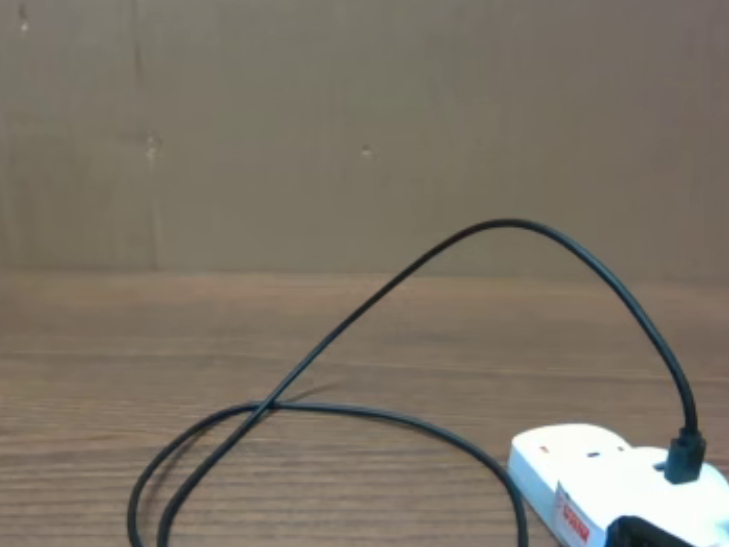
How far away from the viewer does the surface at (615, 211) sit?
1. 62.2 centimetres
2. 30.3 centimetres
1.
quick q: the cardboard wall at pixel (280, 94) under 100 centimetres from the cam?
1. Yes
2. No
1.
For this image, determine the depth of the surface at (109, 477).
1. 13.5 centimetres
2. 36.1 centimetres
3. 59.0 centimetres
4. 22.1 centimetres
2.
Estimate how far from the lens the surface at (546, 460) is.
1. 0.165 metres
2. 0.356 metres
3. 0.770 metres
2.
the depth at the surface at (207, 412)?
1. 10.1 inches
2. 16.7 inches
2.
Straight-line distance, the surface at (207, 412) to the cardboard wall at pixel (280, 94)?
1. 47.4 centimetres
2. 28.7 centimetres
2.
